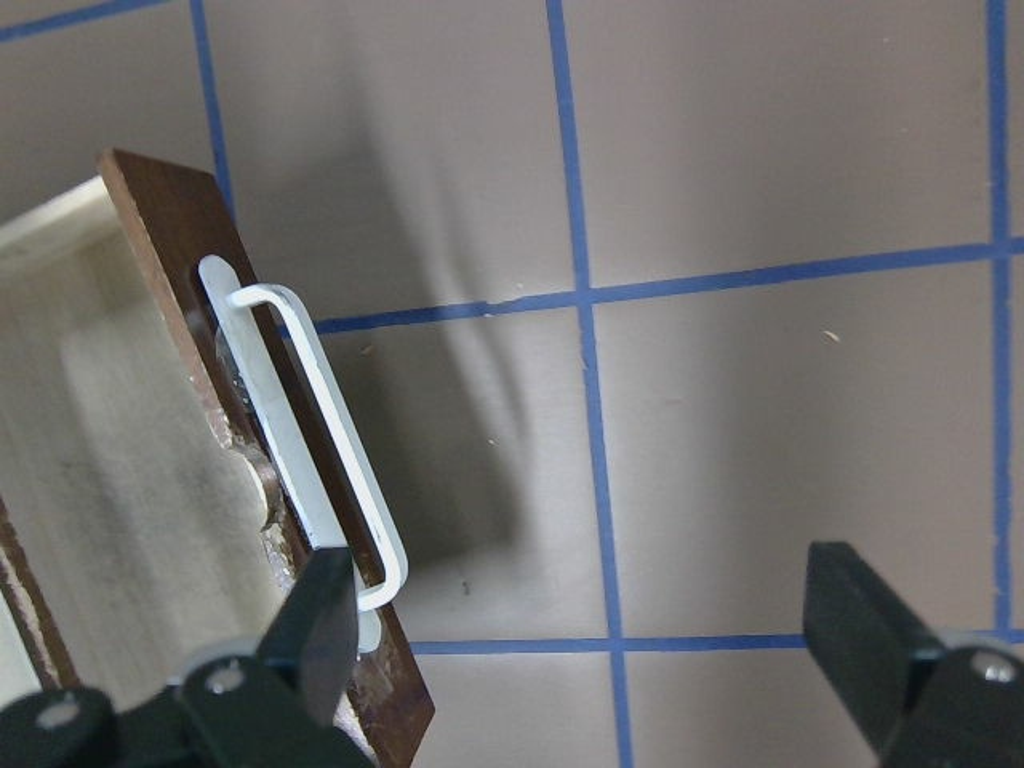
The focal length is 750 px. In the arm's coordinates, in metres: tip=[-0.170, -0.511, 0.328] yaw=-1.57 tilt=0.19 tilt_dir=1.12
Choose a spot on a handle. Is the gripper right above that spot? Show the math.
Handle: pixel (232, 300)
Where the gripper would land: (642, 379)
Error right in the image: about -0.184 m
Error up in the image: about 0.055 m
Image right, in the arm's axes = (cos(yaw), sin(yaw)) = (cos(-1.57), sin(-1.57)) = (0.001, -1.000)
Image up, in the arm's axes = (-sin(yaw), cos(yaw)) = (1.000, 0.001)
Move = error right * image right + error up * image up = -0.184 * (0.001, -1.000) + 0.055 * (1.000, 0.001) = (0.055, 0.184) m
New position = tip + move = (-0.170, -0.511) + (0.055, 0.184) = (-0.115, -0.327) m
Length of the move = sqrt(0.055^2 + 0.184^2) = 0.192 m
Lined up (within 0.02 m)? 0.192 >= 0.02, so no
